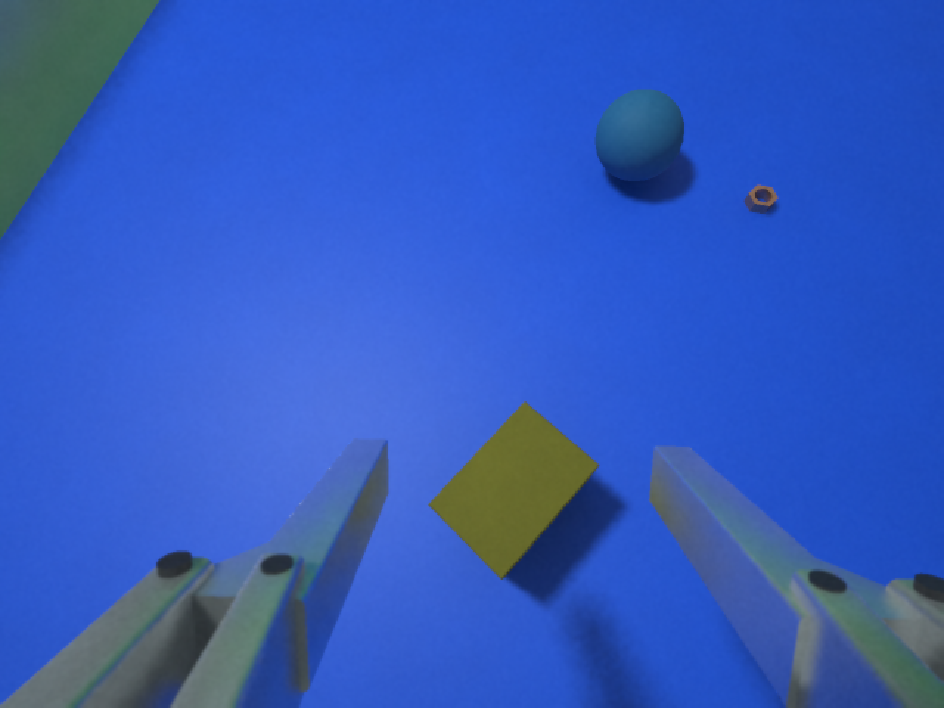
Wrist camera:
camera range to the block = 24 centimeters
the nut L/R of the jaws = right
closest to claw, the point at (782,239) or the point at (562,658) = the point at (562,658)
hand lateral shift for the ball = 9 centimeters to the right
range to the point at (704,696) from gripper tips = 20 centimeters
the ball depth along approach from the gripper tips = 21 centimeters
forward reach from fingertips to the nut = 24 centimeters
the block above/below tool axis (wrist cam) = 5 centimeters down
